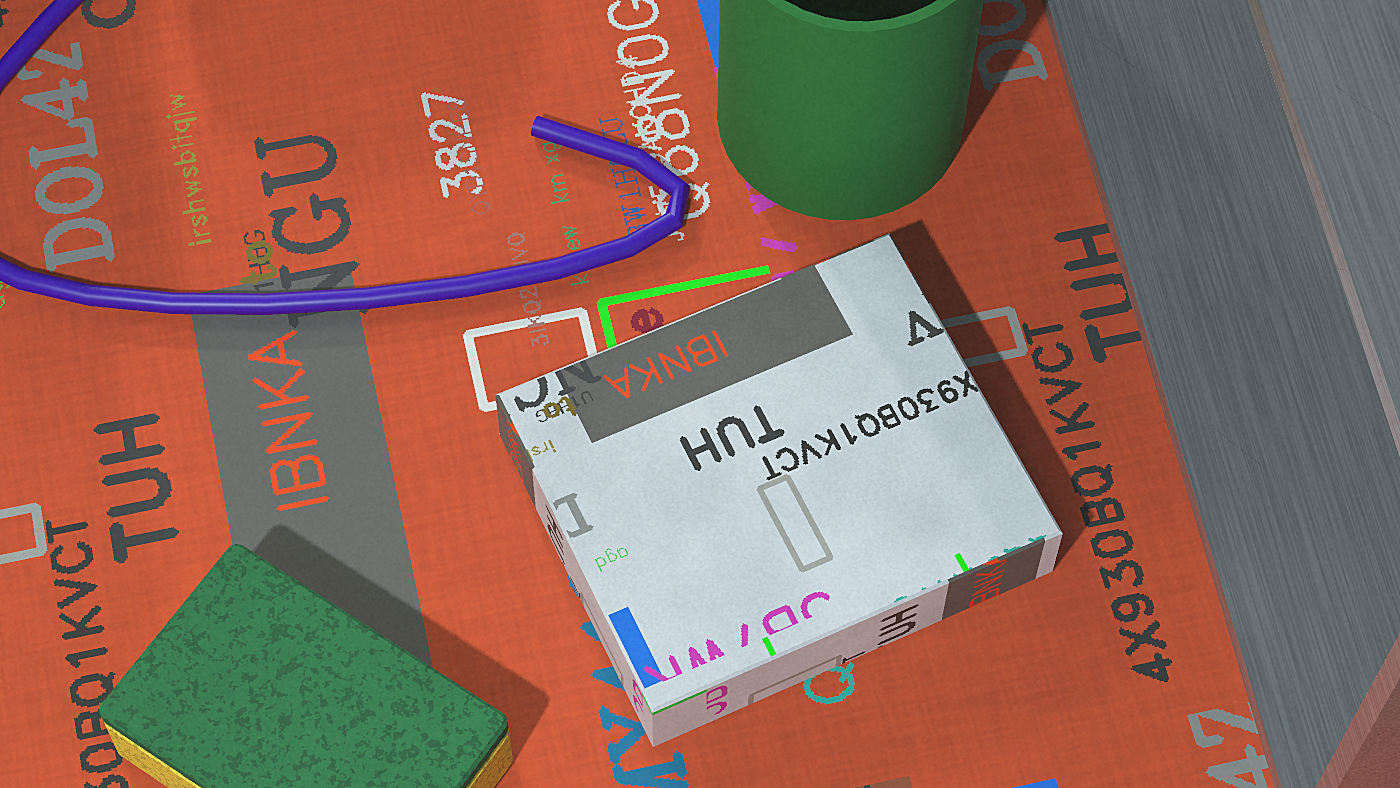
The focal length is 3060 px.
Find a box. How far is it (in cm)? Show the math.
Pixel: (775, 487)
Edges: (568, 573), (981, 392)
Apparent span = √((981 - 568)² + (573 - 392)²) = 451 px
Physical span ≈ 11.7 cm
Distance = focal length · physical span / apparent span = 3060 · 11.7 / 451 = 79.4 cm
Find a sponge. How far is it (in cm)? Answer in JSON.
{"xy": [294, 697], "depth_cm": 75.1}
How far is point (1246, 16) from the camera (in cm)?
87.1
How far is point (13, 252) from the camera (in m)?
0.841
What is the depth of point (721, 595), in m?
0.768
